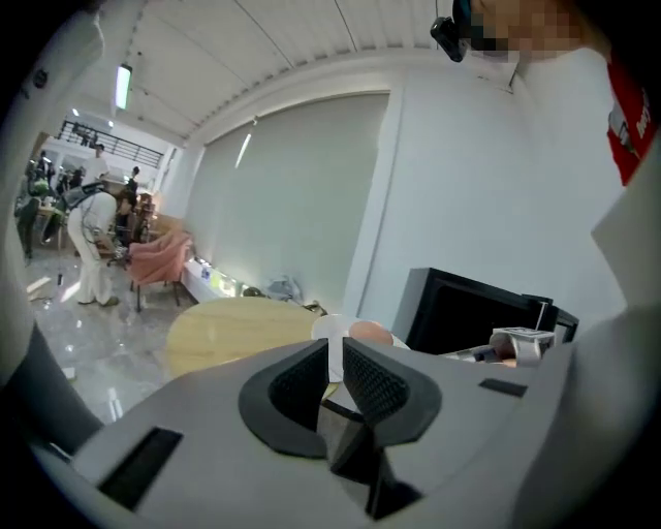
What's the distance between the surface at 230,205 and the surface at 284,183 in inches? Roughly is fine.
32

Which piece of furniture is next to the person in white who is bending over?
a pink chair

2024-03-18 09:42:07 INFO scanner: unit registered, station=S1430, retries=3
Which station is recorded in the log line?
S1430

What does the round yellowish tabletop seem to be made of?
light wood

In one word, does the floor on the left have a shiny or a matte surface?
shiny

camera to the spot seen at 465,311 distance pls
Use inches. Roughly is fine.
12

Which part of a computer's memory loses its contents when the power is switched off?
RAM

